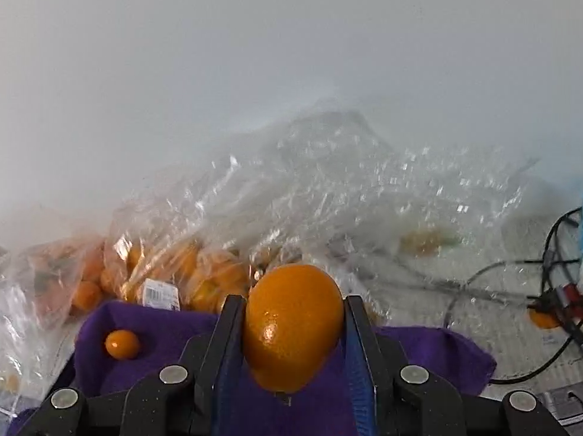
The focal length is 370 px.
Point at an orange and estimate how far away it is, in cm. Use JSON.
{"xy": [294, 316], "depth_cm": 10.1}
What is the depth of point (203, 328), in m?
0.315
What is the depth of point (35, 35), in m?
0.304
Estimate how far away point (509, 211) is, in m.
0.296
